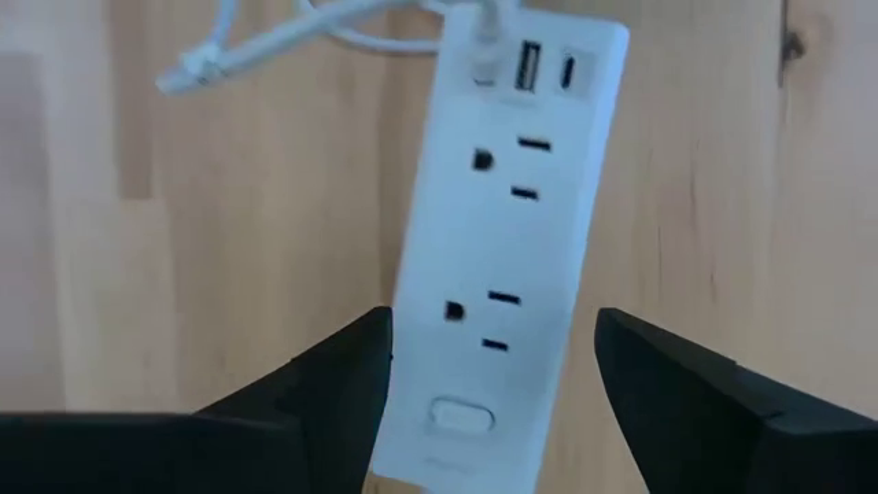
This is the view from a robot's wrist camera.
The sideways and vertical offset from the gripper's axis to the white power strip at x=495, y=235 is 3 mm to the right and 21 mm up.
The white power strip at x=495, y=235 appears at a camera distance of 111 mm.
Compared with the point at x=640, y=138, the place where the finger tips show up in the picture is lower.
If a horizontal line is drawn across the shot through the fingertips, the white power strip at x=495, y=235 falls above it.
